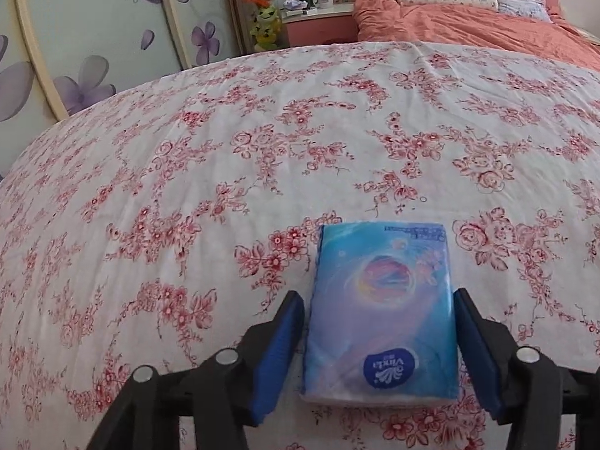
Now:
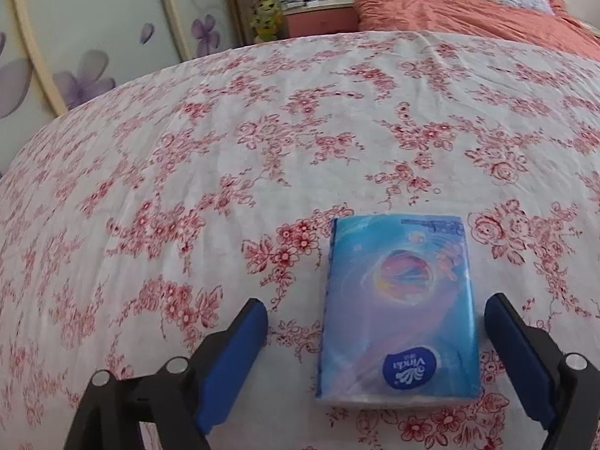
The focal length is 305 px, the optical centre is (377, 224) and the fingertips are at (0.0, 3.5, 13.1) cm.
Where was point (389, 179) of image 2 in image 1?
[377, 188]
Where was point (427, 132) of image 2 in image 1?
[415, 142]
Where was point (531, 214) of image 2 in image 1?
[516, 221]
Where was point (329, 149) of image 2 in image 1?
[320, 159]
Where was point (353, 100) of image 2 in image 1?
[346, 111]
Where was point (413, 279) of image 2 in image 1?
[394, 283]
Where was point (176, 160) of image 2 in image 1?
[174, 168]
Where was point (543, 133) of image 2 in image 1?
[531, 141]
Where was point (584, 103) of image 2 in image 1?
[575, 111]
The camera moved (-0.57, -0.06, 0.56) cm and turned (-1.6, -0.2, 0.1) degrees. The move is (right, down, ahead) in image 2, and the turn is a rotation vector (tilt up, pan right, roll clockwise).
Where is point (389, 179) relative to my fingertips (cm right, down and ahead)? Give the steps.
Same point in image 1: (377, 188)
Lens distortion: small
With the camera's turn undone = (377, 188) rotated by (1.6, 0.2, -0.1) degrees = (378, 179)
Disparity in x = 378 - 389 = -11 px
Pixels from centre = 378 - 377 = 1 px
Depth = (focal length · move right - pixels from centre · move ahead) / disparity = (305 · (-0.57) - 1 · 0.56) / (-11) = (-173.85 - 0.56) / (-11) = -174.41 / (-11) = 15.9 cm
Right of the camera = (x - centre x) · depth / focal length = (389 - 377) · 15.9 / 305 = 0.6 cm
Down from the camera = (y - centre y) · depth / focal length = (179 - 224) · 15.9 / 305 = -2.3 cm
From the fingertips = (right, down, depth) - fingertips = (0.6, -2.3, 15.9) - (0.0, 3.5, 13.1) = (0.6, -5.8, 2.8) cm
Between the fingers? no
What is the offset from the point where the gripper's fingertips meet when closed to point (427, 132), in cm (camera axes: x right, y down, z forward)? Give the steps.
Same point in image 1: (415, 142)
Lens distortion: small
With the camera's turn undone = (415, 142) rotated by (1.6, 0.2, -0.1) degrees = (416, 133)
Disparity in x = 416 - 427 = -11 px
Pixels from centre = 416 - 377 = 39 px
Depth = (focal length · move right - pixels from centre · move ahead) / disparity = (305 · (-0.57) - 39 · 0.56) / (-11) = (-173.85 - 21.84) / (-11) = -195.69 / (-11) = 17.8 cm
Right of the camera ≈ 3.0 cm
Down from the camera ≈ -5.6 cm
From the fingertips = (right, down, depth) - fingertips = (3.0, -5.6, 17.8) - (0.0, 3.5, 13.1) = (3.0, -9.1, 4.7) cm
Between the fingers? no
